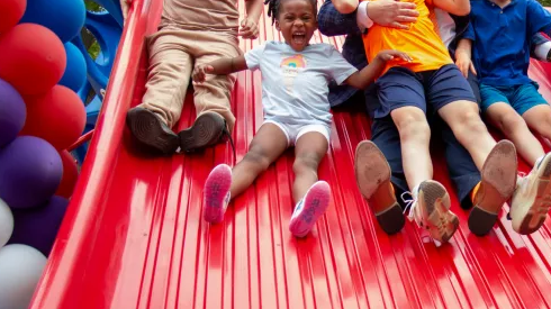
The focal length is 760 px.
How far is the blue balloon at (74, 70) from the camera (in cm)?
303.3
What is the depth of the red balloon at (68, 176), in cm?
302.9
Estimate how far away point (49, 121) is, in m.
2.814
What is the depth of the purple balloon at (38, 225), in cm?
271.5
